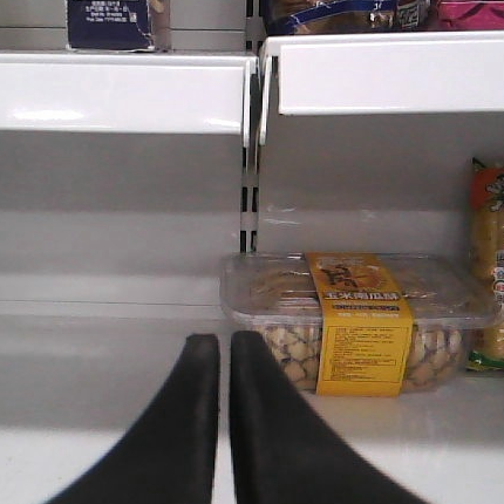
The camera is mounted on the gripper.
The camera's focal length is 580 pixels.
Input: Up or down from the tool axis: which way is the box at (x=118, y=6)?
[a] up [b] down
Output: a
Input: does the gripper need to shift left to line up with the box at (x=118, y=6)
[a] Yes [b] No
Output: a
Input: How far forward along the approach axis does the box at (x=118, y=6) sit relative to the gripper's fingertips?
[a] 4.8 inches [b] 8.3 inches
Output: b
